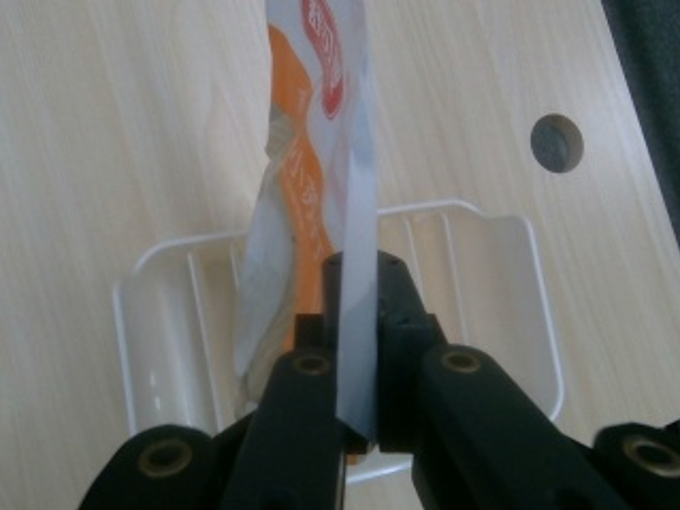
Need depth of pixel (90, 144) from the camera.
30.3 cm
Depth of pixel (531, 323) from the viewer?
27.9 cm
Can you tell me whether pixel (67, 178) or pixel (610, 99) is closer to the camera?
Pixel (67, 178)
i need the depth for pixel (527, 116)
38.2 cm
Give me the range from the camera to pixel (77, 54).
30.5 cm
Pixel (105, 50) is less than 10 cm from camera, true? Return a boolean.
False
